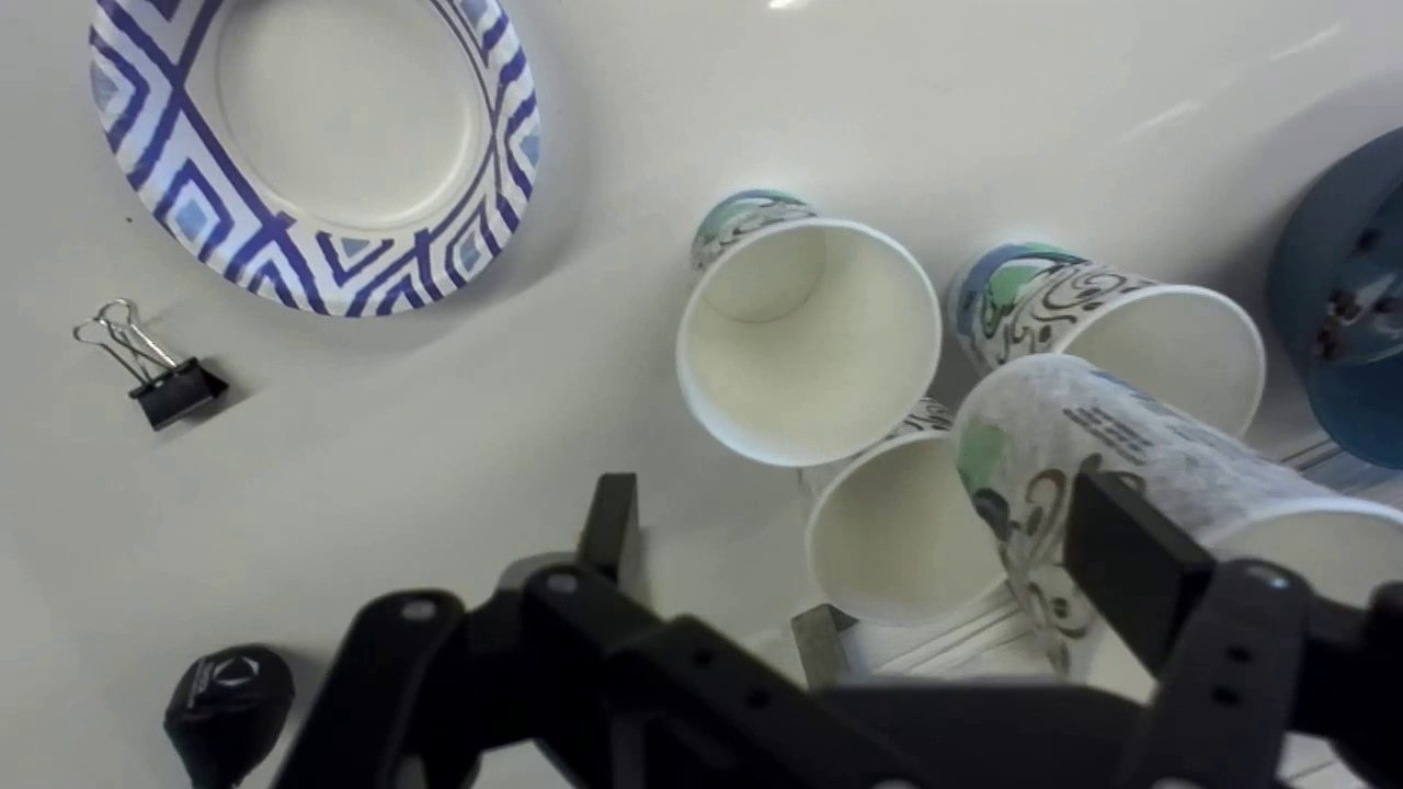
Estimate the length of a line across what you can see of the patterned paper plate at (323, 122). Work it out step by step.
True size ≈ 14.7 cm
Edges: (116, 158), (537, 158)
Size in pixels = 537 − 116 = 421 px
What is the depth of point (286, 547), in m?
0.40
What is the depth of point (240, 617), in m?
0.42
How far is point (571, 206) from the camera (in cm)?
34.3
